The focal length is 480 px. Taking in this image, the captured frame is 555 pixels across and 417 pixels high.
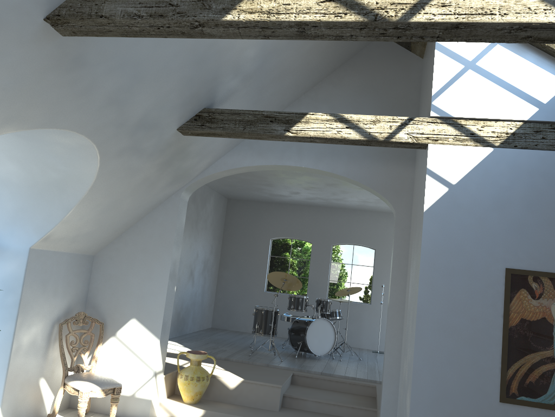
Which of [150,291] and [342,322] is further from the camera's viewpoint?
[342,322]

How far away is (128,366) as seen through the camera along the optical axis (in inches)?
223

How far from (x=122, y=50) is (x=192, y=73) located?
0.81 metres

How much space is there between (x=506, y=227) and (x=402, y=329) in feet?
5.77

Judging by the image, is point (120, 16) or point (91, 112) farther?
point (91, 112)

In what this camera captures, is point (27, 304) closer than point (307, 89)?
Yes

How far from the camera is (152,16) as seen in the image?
2.61 meters

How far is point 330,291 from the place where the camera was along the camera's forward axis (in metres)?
10.6

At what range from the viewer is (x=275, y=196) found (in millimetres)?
10130

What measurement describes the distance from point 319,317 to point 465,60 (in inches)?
203

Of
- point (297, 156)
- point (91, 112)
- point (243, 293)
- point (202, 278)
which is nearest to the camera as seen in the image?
point (91, 112)

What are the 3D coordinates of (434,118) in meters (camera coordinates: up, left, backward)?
(0.79, -1.38, -4.22)

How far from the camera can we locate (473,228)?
13.1 ft

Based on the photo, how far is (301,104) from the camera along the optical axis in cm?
579

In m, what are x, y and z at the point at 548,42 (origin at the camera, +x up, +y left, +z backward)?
(0.82, -1.34, -2.38)

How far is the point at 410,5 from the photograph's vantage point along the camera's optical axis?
7.71 ft

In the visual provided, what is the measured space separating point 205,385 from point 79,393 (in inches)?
59.1

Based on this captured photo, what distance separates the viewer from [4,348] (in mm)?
4710

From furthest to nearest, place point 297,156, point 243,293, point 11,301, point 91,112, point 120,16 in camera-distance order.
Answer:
point 243,293
point 297,156
point 11,301
point 91,112
point 120,16

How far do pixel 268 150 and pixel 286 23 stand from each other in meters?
3.31

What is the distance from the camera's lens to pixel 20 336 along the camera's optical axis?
4.80 meters

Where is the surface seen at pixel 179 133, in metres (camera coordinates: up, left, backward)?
(0.74, 0.97, -4.76)

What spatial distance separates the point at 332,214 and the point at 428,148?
6.57 meters
